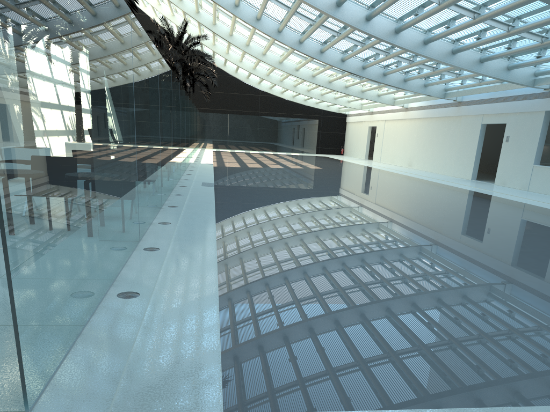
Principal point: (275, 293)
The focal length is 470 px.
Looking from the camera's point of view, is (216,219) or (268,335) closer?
(268,335)

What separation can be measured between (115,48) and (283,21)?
15273 mm

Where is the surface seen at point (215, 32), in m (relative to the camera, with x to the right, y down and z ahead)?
(-3.07, -13.35, 23.97)

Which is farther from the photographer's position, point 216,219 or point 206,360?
point 216,219

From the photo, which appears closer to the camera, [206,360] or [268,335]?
[206,360]

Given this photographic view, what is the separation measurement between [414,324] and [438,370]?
840mm

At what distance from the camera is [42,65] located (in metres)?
2.53

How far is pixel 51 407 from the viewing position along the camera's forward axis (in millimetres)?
2459

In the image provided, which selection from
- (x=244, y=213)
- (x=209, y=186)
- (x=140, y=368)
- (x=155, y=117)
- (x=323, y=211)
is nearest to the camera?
(x=140, y=368)

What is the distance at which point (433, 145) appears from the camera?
923 inches

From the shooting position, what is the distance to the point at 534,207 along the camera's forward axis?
1234 cm

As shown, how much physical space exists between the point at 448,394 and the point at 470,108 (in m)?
20.4

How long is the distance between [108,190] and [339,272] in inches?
103

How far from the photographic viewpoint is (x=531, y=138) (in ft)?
53.1

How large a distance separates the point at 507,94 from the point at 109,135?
699 inches

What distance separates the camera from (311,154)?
3703 cm

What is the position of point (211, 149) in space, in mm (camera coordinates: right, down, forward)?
(-4884, -11128, 36235)

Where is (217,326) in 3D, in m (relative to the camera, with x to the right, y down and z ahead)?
(-0.45, 0.26, 3.71)

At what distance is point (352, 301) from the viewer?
4443mm

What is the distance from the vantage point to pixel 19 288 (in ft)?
7.43

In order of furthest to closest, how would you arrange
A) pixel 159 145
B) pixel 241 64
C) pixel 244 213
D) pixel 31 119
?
pixel 241 64 > pixel 244 213 > pixel 159 145 > pixel 31 119

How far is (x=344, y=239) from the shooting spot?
7.13 meters

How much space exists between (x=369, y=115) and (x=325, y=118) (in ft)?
20.3
